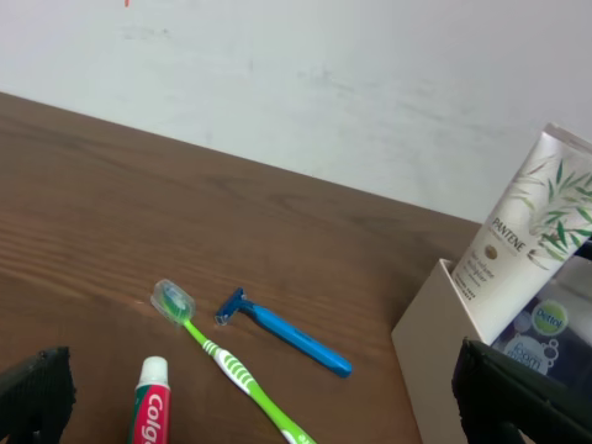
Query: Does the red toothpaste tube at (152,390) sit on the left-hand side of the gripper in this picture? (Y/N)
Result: Y
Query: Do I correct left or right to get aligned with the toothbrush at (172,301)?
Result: left
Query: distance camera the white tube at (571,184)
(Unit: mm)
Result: 243
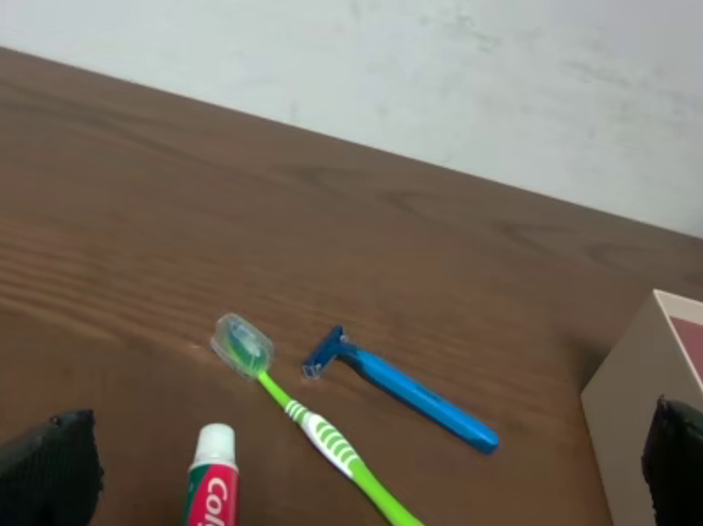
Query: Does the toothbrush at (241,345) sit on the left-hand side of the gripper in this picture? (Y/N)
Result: Y
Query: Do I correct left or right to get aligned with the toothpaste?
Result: left
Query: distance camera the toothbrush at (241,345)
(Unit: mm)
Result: 315
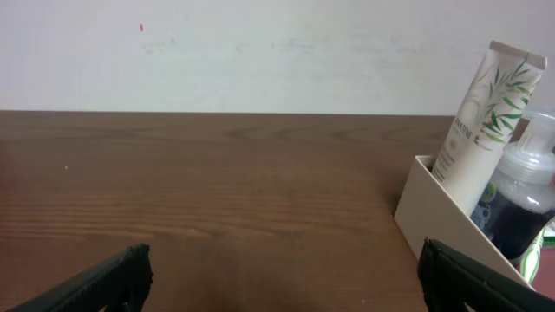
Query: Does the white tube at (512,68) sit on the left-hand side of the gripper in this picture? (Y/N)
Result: N
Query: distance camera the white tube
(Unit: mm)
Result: 211
